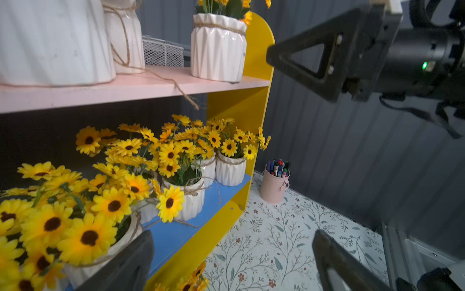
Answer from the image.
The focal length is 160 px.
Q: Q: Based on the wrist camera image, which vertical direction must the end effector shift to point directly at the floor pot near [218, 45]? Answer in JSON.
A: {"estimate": "up"}
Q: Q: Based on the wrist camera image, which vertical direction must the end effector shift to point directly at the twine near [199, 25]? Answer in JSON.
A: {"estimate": "up"}
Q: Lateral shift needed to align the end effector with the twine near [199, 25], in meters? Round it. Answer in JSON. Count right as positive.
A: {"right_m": -0.05}
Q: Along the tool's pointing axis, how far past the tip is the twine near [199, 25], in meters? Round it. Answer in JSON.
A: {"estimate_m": 0.22}
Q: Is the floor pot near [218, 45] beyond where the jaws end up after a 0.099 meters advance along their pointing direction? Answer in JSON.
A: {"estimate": true}
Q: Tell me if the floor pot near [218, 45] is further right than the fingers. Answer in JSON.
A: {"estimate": false}
